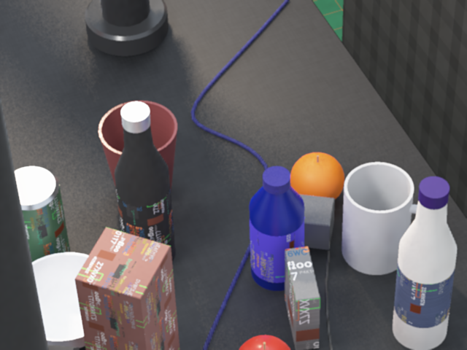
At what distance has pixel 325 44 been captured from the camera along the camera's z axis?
1983mm

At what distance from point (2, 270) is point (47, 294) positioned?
41.5cm

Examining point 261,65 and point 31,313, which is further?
point 261,65

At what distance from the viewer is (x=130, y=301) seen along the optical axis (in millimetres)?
1451

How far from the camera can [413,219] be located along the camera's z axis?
176.6 centimetres

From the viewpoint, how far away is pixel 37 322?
1363 millimetres

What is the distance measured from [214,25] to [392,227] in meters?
0.49

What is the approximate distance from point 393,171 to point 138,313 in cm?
38.0

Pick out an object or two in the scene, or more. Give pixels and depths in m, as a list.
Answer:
- bottle (274, 227): 1.618 m

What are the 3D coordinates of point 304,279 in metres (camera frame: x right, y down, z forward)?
(0.076, 0.112, 1.592)

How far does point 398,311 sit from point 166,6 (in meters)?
0.60

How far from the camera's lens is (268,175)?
1.60 meters

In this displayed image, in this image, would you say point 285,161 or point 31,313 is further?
point 285,161

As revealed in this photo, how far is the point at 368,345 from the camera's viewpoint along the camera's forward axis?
64.59 inches

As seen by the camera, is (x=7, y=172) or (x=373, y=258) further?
(x=373, y=258)

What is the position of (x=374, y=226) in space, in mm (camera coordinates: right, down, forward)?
(156, 57, 1649)

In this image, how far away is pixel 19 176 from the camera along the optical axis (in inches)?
65.47

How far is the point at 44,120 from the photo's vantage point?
189.8 cm
